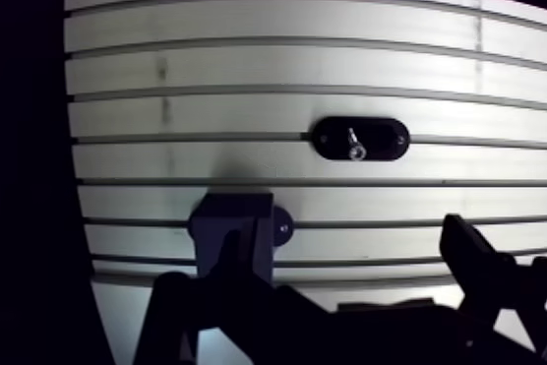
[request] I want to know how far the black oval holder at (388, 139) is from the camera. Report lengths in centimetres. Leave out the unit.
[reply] 38.2
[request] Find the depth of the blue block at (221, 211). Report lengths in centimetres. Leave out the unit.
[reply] 36.0
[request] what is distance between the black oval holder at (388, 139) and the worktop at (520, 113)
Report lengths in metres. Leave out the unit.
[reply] 0.181
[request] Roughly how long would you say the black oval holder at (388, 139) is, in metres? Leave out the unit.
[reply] 0.109
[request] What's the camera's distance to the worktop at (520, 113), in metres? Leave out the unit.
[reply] 0.386
